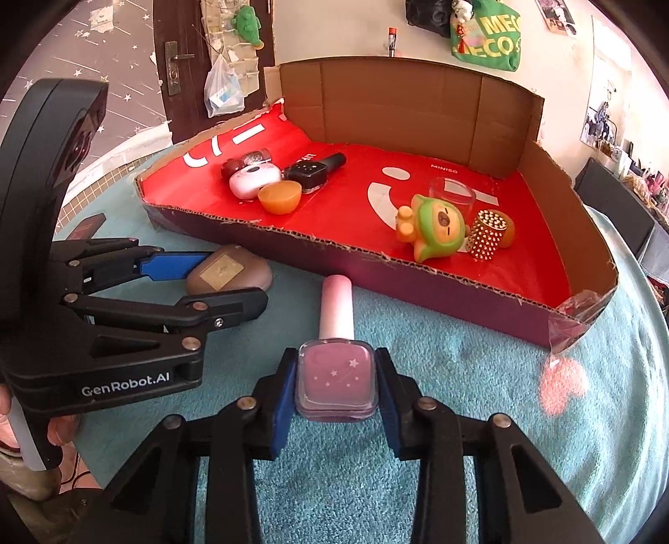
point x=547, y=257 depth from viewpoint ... 14.4 cm
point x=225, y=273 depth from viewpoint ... 14.5 cm
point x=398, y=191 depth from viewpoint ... 23.4 cm
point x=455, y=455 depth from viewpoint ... 5.2 cm
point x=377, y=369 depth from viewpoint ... 10.4 cm
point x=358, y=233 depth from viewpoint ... 18.8 cm
